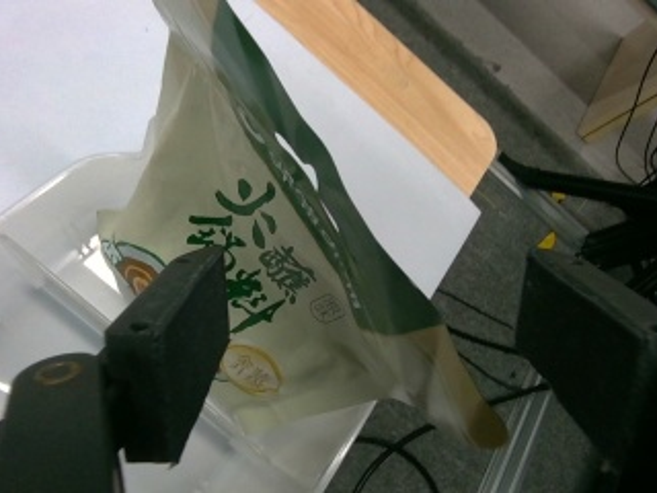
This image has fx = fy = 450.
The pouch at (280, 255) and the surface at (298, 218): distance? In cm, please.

2.0 centimetres

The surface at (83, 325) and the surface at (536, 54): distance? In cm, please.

151.9 centimetres

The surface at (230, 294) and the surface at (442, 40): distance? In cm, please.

128.0 centimetres

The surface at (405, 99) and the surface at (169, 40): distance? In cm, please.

24.6 centimetres

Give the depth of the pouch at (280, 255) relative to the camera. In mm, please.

142 millimetres

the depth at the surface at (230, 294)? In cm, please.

16.3 centimetres

